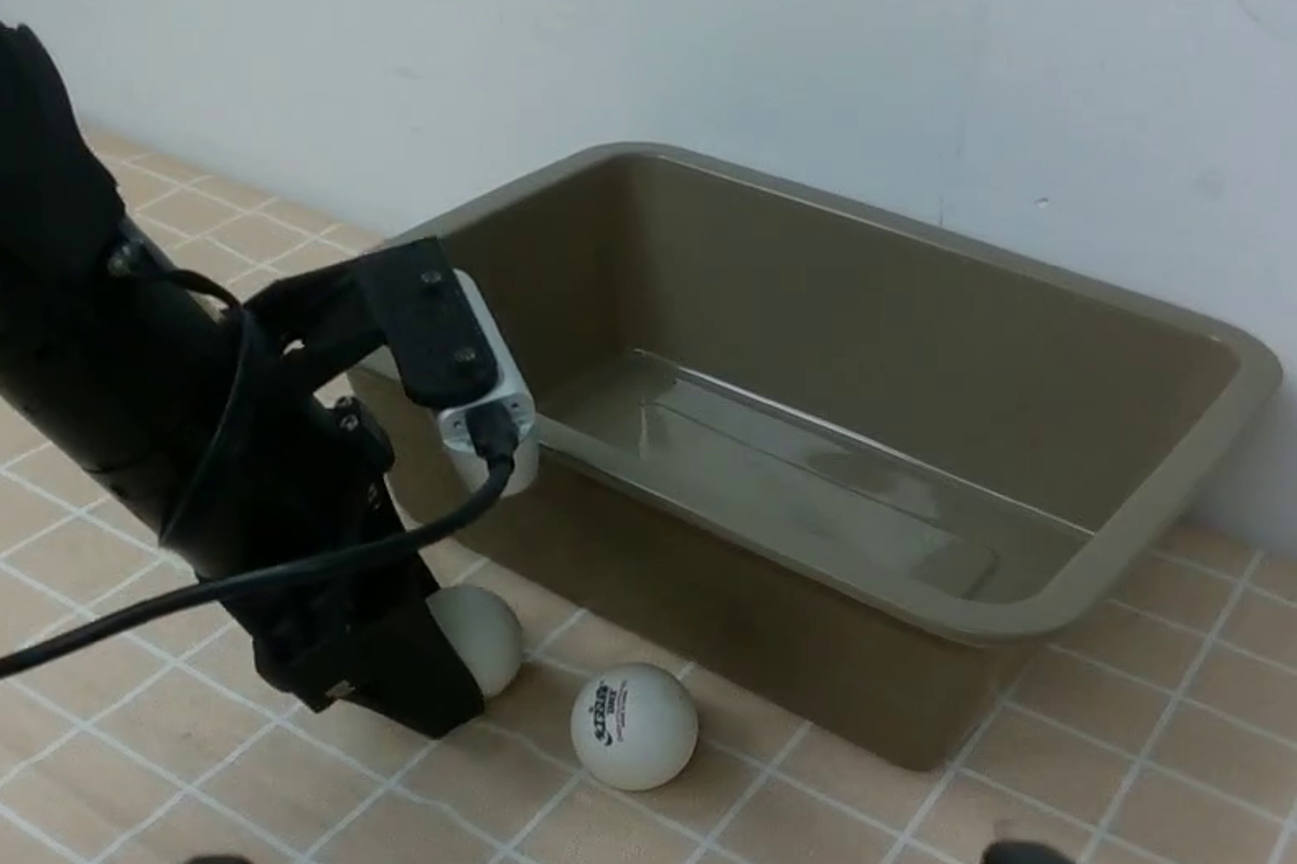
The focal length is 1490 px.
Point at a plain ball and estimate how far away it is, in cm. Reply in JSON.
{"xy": [633, 709], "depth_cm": 45.5}
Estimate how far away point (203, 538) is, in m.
0.409
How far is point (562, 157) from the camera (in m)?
0.712
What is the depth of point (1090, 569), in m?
0.427
